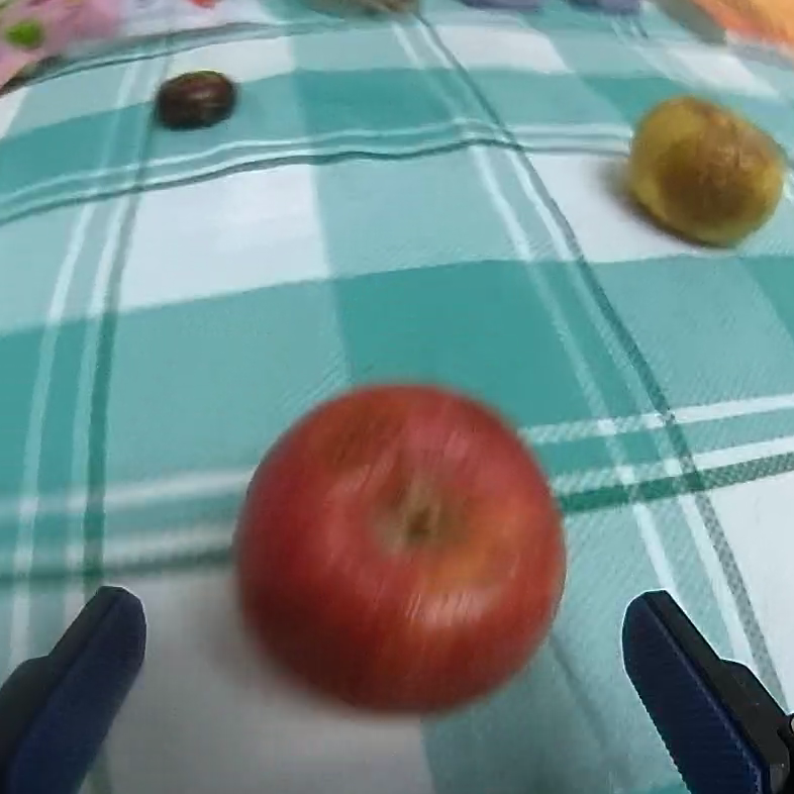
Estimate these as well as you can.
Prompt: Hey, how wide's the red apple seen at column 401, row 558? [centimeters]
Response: about 6.1 centimeters

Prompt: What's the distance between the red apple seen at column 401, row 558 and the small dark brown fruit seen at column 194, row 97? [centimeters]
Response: about 26.4 centimeters

